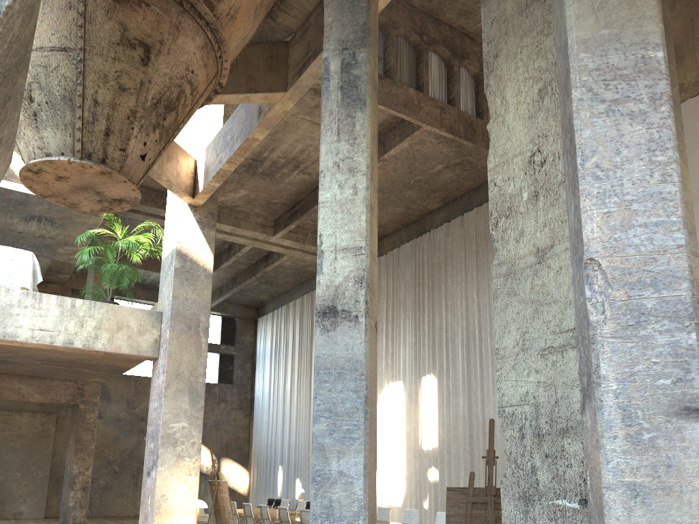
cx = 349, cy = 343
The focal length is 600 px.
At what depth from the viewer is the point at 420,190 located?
54.1 feet

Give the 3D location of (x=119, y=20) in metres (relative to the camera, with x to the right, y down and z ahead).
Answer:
(-1.53, -2.15, 4.00)

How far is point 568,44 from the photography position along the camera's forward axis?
7.24ft

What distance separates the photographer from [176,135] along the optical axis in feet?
15.8

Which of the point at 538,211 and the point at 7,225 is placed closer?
the point at 538,211

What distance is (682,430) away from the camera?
1829 millimetres

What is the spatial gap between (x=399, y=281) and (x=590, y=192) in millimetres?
16518

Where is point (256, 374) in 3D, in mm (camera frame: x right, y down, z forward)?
(-4174, 1396, 26876)

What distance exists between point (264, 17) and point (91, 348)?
5191mm

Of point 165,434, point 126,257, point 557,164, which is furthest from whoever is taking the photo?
point 126,257

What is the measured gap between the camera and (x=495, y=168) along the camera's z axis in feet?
11.6

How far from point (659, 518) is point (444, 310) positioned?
14.9 meters

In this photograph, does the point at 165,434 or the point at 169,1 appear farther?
the point at 165,434

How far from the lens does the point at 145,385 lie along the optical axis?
2489 centimetres

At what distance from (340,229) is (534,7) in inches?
66.3

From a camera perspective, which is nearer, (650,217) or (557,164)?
(650,217)

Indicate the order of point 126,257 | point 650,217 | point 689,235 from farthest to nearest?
point 126,257
point 689,235
point 650,217

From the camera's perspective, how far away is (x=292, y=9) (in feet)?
20.4

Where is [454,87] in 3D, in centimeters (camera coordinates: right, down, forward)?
(231, -560, 1315)

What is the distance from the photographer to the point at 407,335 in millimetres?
17774

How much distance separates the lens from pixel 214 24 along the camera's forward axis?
4.45 meters

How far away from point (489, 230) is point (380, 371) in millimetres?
5642

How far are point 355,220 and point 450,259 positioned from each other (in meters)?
13.3
